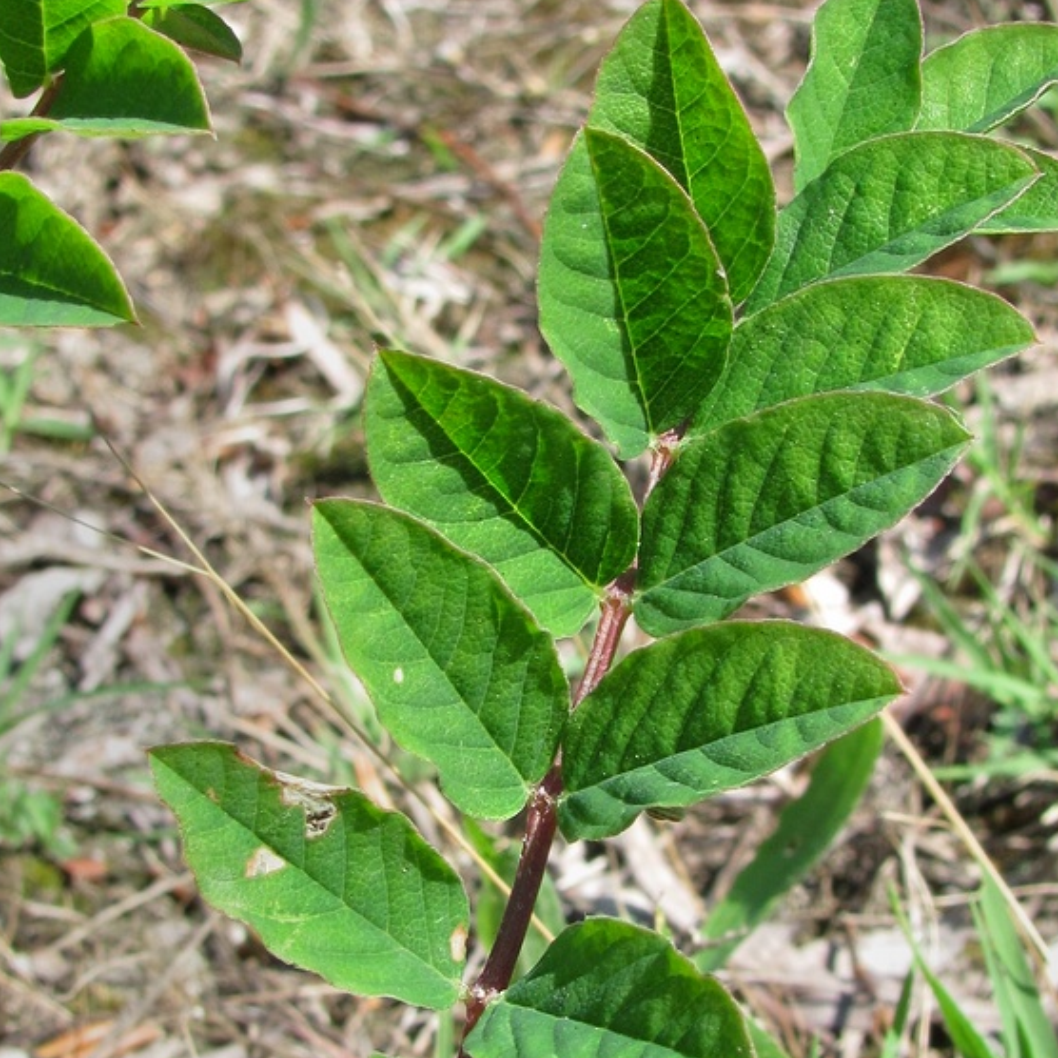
What's the green leaflet at [708, 716]'s width (centimetres)? Return JSON.
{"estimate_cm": 1.6}
In the real world, how long is the green leaflet at [708, 716] (centimetres)? Return JSON.
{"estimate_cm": 3.4}
